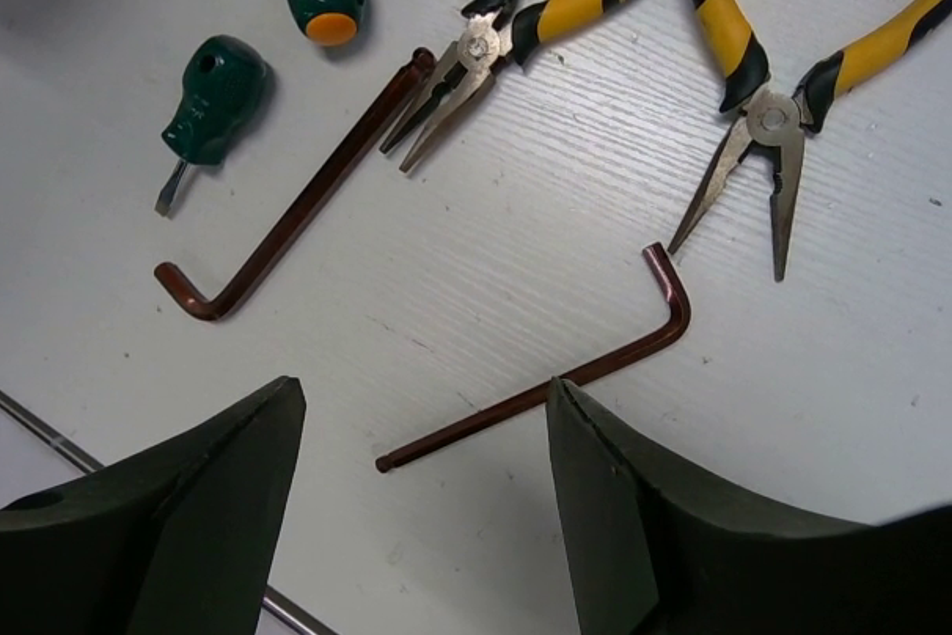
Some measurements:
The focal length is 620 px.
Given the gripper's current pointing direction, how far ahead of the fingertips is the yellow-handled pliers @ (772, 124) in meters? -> 0.118 meters
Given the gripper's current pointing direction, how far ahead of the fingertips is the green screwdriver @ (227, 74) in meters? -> 0.178 meters
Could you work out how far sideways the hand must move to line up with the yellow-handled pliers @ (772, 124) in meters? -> right by 0.125 meters
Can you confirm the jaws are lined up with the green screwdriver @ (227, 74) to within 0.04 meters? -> nope
